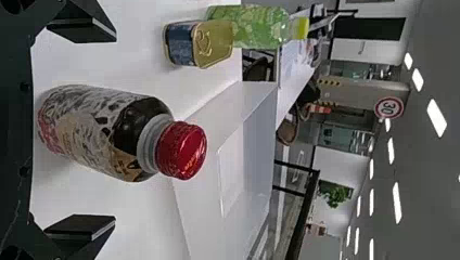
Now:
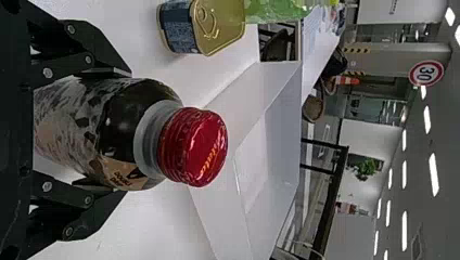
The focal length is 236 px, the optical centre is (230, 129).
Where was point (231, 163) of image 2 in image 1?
[215, 156]
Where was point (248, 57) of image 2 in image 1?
[233, 75]
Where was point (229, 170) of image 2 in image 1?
[213, 164]
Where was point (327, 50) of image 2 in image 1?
[302, 79]
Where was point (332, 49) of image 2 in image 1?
[307, 78]
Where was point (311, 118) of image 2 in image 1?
[286, 140]
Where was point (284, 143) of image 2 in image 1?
[260, 155]
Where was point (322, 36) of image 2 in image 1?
[298, 66]
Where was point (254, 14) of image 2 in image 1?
[240, 40]
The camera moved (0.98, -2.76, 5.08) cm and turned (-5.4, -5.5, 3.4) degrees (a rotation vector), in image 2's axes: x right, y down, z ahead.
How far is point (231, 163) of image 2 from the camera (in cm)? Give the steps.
Match in image 1: (215, 156)
Lens distortion: small
Corrected for the turn = (215, 156) rotated by (5.4, 5.5, -3.4) degrees = (239, 134)
Parallax in y = 134 - 163 = -29 px
Pixels from centre = 134 - 129 = 5 px
Depth = (focal length · move down - pixels from centre · move ahead) / parallax = (236 · (-2.76) - 5 · 5.08) / (-29) = (-651.36 - 25.4) / (-29) = -676.76 / (-29) = 23.3 cm
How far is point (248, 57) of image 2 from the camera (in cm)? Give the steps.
Match in image 1: (233, 75)
Lens distortion: small
Corrected for the turn = (233, 75) rotated by (5.4, 5.5, -3.4) degrees = (252, 50)
Parallax in y = 50 - 57 = -7 px, too small to triangulate
Estimated depth ≈ 43.7 cm
